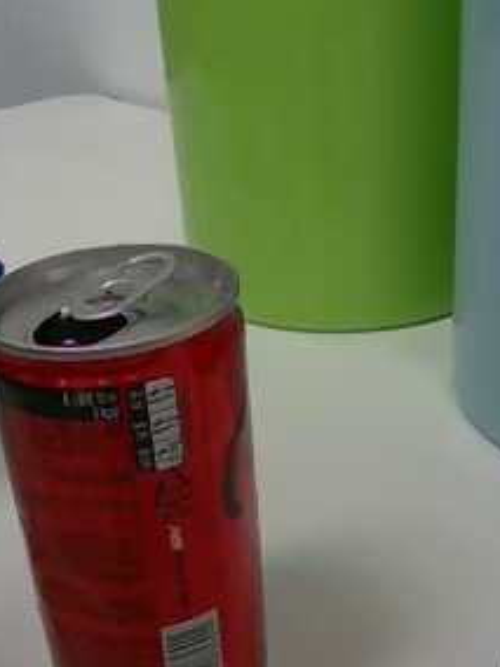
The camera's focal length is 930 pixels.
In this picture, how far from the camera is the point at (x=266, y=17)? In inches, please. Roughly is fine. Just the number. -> 14
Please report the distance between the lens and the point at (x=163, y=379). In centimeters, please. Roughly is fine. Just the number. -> 16
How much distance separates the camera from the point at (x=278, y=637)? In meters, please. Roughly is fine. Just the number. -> 0.23
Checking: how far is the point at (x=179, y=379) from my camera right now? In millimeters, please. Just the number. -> 163
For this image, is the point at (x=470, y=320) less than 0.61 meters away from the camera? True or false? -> True
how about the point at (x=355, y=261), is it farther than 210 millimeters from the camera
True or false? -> True
